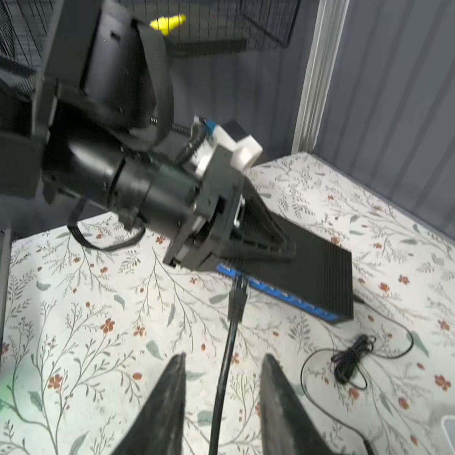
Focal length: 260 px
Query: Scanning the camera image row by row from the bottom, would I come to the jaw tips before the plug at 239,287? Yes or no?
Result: yes
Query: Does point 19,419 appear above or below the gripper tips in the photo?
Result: below
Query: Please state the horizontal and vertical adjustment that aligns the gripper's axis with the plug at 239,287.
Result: 1.5cm to the right, 4.8cm down
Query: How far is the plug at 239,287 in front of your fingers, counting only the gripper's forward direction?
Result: 9.9cm
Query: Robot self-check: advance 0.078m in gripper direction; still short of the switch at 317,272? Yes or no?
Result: yes
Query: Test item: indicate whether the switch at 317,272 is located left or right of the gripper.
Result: right
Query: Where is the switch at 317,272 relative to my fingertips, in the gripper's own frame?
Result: 8.7cm to the right, 5.5cm down, 12.5cm forward
